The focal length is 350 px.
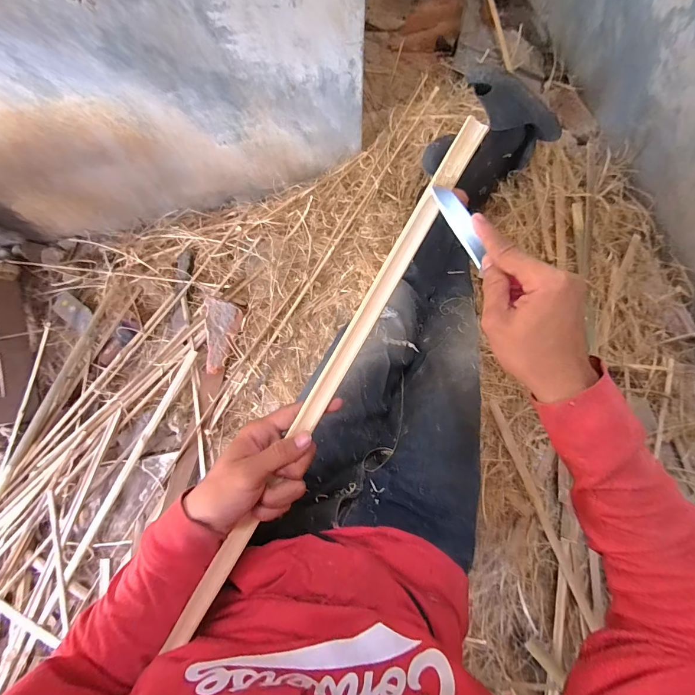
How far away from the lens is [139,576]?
1.073 ft

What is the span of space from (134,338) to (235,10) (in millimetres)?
718

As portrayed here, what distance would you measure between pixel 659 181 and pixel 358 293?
0.80m

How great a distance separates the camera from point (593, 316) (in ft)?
2.74

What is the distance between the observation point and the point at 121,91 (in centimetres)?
67.6

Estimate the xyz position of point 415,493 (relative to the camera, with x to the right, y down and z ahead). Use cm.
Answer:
(9.5, 20.4, 49.2)

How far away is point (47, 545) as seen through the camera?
2.482 feet

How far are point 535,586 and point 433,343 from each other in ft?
1.79

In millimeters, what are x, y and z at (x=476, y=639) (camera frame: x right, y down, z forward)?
(258, 583, 706)

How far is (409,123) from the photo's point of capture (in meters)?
0.95

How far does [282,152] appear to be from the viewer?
2.923 ft

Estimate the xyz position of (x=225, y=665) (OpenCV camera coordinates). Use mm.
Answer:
(-106, 276, 307)

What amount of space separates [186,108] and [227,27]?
0.607 ft

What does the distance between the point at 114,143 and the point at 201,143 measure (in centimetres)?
18.4

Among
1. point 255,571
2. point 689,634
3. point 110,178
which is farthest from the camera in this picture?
point 110,178

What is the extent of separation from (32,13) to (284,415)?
757mm

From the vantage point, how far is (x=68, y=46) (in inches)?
23.46

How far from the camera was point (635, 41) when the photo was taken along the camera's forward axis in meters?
0.87

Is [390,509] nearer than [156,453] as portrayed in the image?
Yes

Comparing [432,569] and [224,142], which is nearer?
[432,569]

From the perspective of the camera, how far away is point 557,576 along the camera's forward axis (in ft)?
2.40

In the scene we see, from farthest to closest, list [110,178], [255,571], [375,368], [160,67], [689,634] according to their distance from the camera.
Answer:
[110,178]
[160,67]
[375,368]
[255,571]
[689,634]

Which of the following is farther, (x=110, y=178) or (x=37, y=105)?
(x=110, y=178)
